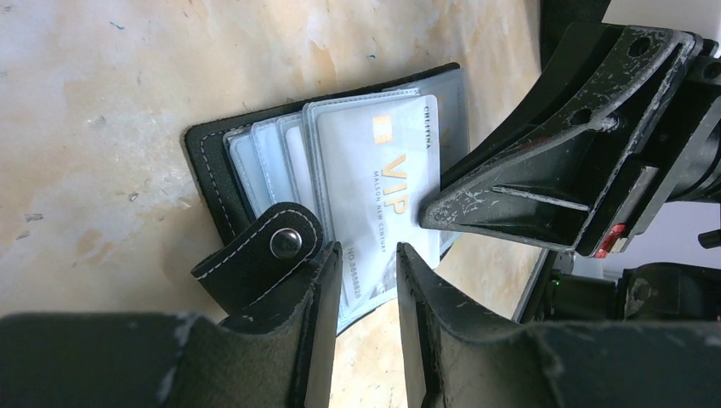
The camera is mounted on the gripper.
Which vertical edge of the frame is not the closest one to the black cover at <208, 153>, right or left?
right
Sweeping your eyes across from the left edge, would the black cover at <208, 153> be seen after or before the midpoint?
before
